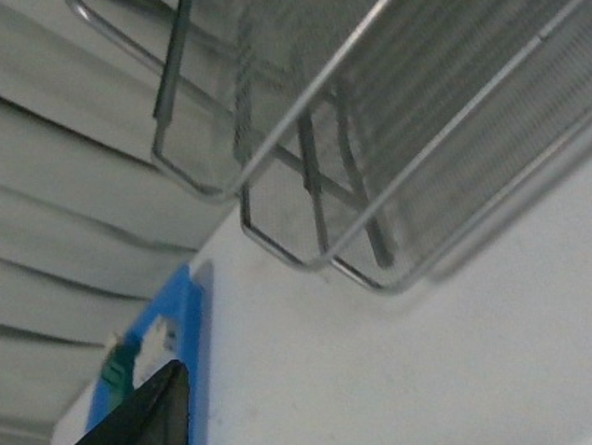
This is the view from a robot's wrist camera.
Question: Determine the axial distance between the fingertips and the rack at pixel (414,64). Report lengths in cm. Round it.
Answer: 44 centimeters

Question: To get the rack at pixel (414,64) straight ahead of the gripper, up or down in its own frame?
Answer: down

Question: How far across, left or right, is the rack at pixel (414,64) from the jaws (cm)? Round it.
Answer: right 4 centimeters

